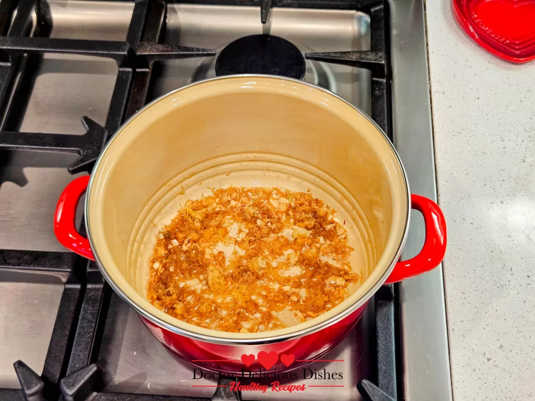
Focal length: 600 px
> Not the length, the width: how wide is the pot rim?
A) 9.7 in
B) 6.8 in
A) 9.7 in
> how long the burner cap is?
A) 2.2 in
B) 6.4 in
C) 3.8 in
C) 3.8 in
> In terms of distance to the camera, which is greater: the burner cap or the pot rim?
A) the pot rim
B) the burner cap
B) the burner cap
